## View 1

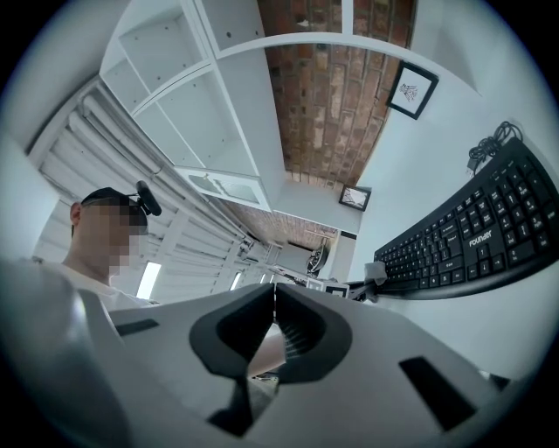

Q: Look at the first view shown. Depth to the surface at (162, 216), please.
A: 1.55 metres.
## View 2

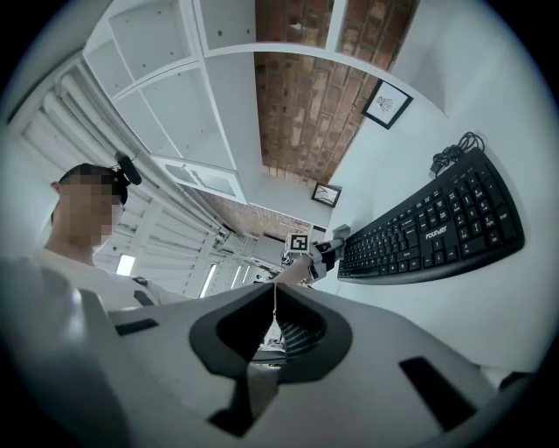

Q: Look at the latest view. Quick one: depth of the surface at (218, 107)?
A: 0.27 metres.
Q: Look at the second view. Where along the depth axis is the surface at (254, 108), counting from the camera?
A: 0.44 metres.
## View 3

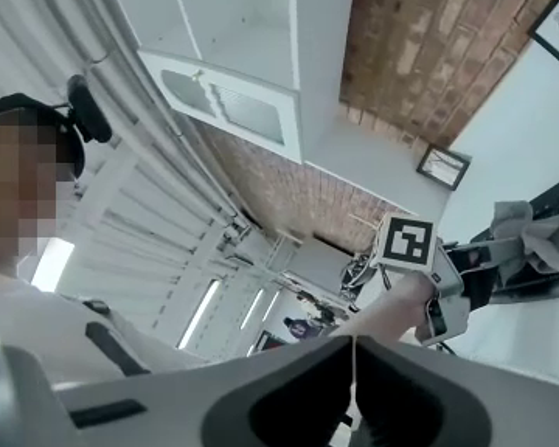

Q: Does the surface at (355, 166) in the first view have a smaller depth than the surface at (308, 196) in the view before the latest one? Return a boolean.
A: True
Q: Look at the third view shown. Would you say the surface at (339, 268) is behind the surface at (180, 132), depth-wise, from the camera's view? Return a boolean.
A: True
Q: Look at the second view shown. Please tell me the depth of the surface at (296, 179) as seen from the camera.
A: 0.93 metres.
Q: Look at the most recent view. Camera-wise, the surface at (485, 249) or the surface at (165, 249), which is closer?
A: The surface at (485, 249).
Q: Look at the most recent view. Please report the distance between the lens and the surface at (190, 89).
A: 0.79 metres.
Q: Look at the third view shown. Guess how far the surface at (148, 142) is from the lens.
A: 1.70 metres.
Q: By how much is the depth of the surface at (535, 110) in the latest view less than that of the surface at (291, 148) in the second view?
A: 0.41 metres.
